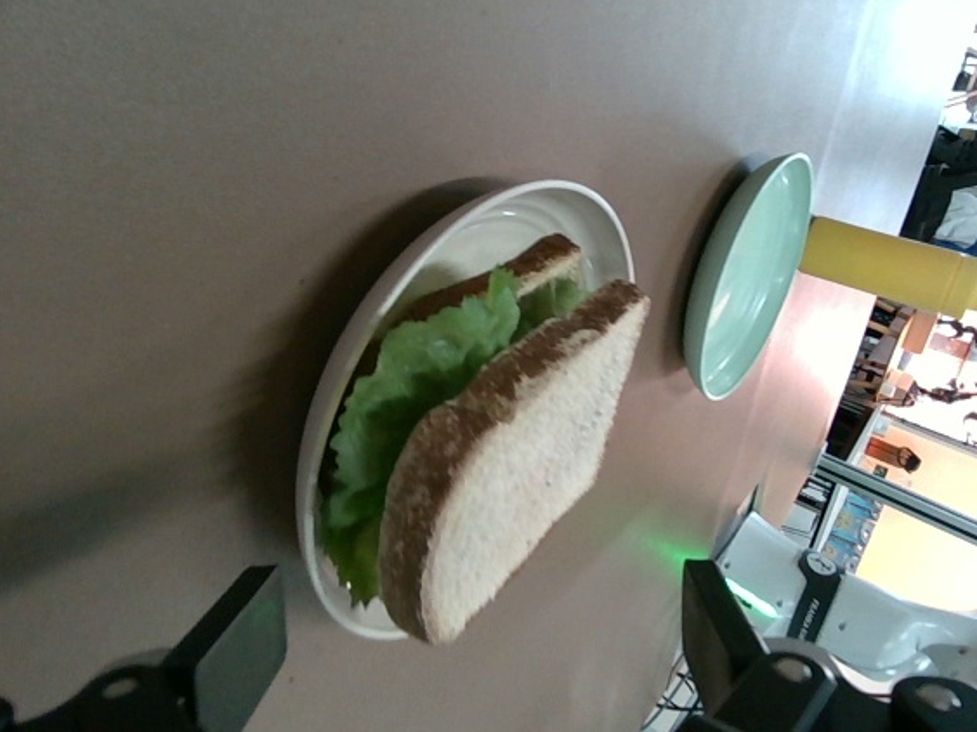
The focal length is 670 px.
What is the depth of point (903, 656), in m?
0.81
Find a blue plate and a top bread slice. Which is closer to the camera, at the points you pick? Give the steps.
Blue plate: at (747, 267), depth ≈ 55.3 cm
Top bread slice: at (500, 458), depth ≈ 19.8 cm
Depths: 19.8 < 55.3
Closer: top bread slice
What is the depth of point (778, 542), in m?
0.90
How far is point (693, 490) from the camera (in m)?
0.69
